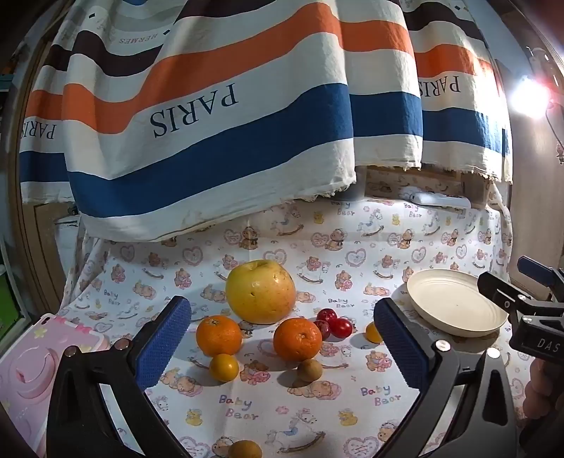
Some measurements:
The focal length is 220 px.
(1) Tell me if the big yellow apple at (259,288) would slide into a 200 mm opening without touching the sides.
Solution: yes
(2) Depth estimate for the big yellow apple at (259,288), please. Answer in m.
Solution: The depth is 0.240 m.
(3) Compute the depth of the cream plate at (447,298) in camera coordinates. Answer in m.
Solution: 0.269 m or so.
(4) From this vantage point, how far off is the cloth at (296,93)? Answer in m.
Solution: About 0.200 m from the camera.
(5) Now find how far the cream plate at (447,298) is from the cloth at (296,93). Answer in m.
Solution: Just about 0.373 m.
